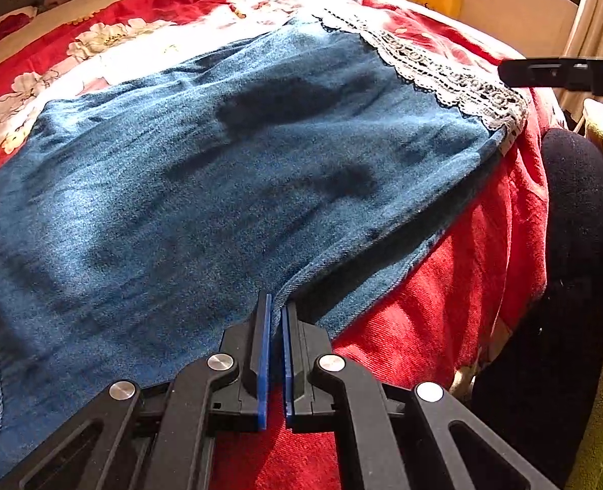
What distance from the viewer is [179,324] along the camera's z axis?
114mm

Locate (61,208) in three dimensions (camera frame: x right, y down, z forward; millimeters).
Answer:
(-114, -16, 117)

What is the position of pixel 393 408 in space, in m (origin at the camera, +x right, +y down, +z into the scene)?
(0.024, 0.041, 0.069)

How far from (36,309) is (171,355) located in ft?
0.218

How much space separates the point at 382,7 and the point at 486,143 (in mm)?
348

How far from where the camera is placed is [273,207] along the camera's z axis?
0.135m

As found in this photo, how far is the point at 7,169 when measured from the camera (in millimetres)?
125

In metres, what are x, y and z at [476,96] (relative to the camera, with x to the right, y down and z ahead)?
(0.126, -0.101, 0.179)

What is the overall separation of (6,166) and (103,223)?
0.335 feet

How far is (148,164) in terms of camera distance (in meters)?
0.131

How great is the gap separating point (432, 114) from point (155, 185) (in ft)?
0.539

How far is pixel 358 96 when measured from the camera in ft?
0.581

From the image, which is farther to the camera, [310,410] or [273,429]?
[273,429]

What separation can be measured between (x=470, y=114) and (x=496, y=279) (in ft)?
0.343

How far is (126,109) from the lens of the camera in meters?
0.155

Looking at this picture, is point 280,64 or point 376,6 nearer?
point 280,64

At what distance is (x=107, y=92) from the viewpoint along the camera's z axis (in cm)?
16.8

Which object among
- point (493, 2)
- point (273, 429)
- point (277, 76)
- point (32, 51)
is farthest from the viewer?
point (493, 2)

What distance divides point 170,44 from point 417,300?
1.057 feet

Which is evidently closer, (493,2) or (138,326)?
(138,326)

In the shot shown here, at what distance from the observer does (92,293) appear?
0.356 ft

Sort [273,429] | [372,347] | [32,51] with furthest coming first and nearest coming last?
[32,51] → [372,347] → [273,429]

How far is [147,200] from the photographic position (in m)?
0.126
